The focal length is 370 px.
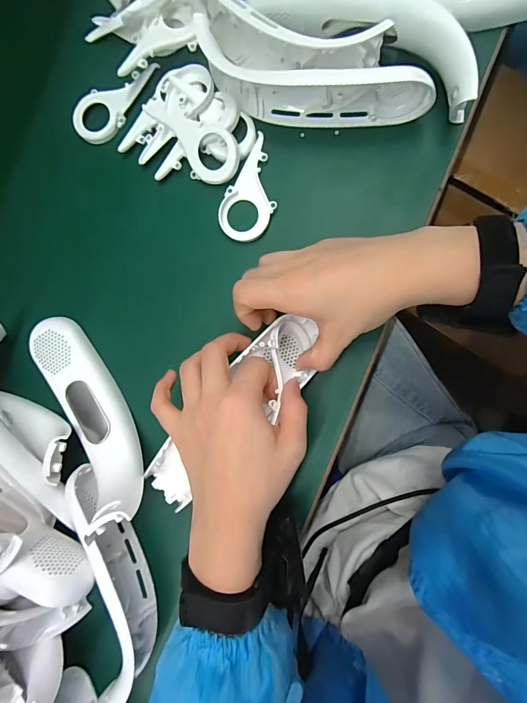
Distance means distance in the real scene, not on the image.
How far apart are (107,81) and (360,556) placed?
20.69 inches

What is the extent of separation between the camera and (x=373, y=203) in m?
0.32

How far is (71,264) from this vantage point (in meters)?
0.36

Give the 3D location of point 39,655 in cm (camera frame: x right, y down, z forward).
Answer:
(-18.9, 25.6, 31.7)

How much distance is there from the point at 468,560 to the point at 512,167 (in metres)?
0.60

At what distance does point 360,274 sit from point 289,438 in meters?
0.12

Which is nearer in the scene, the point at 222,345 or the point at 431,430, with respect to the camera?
the point at 222,345

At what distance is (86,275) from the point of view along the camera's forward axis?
362 mm

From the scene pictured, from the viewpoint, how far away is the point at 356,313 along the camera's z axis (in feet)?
0.83

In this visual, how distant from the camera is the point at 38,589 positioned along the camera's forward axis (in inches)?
11.06

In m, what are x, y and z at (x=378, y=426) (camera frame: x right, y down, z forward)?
(0.148, 0.096, 0.482)

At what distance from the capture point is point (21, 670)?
0.32 m

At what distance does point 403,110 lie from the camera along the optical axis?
0.993ft

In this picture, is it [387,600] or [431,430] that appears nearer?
[387,600]

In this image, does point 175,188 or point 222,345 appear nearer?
point 222,345

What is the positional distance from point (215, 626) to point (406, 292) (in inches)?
9.31

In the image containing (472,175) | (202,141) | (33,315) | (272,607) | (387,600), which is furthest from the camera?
(472,175)

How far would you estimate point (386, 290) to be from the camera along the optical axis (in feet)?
0.80

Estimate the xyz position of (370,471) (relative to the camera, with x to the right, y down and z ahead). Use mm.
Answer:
(121, 136, 427)

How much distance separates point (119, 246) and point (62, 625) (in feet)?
1.13

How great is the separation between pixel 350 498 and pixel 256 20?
1.496 ft

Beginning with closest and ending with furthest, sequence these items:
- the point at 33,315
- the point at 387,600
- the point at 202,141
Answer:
1. the point at 387,600
2. the point at 202,141
3. the point at 33,315

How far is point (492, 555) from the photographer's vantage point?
0.21m
